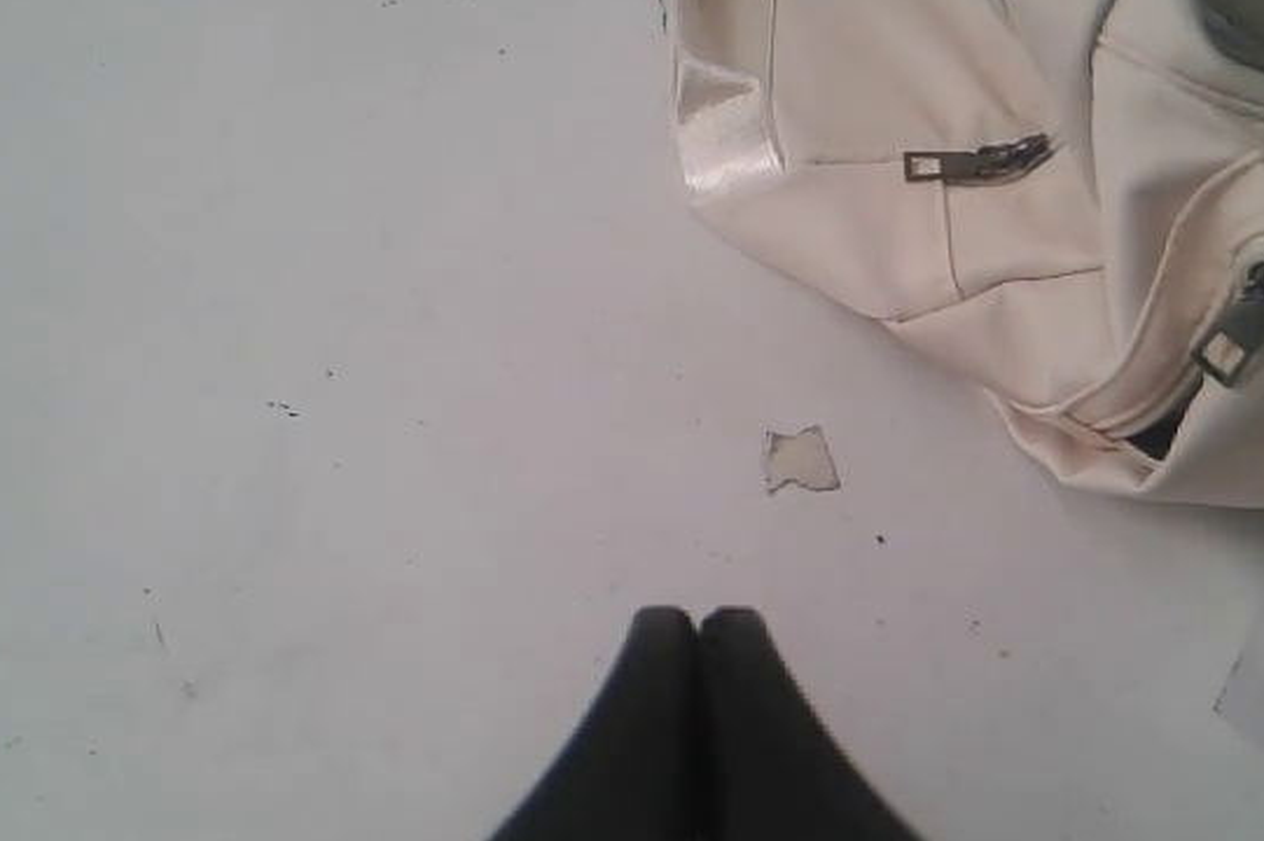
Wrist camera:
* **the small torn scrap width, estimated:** 0.8 inches
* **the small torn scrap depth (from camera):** 12.7 inches
